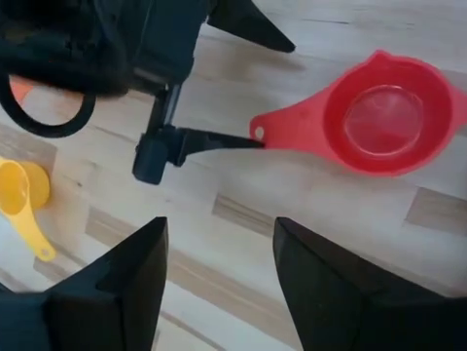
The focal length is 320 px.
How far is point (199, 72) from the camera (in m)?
0.317
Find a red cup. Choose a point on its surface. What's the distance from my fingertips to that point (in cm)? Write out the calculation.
Where the fingertips would meet: pixel (223, 232), depth ≈ 10.9 cm
Red cup: pixel (379, 122), depth ≈ 24.3 cm
Ahead = object depth - fingertip depth = 24.3 - 10.9 = 13.4 cm
Right of the fingertips ≈ 13.4 cm
Down from the fingertips ≈ -6.2 cm
Distance = √(ahead² + right² + down²) = √(13.4² + 13.4² + (-6.2)²) = 19.9 cm
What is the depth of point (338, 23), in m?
0.261
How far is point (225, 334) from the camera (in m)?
0.310
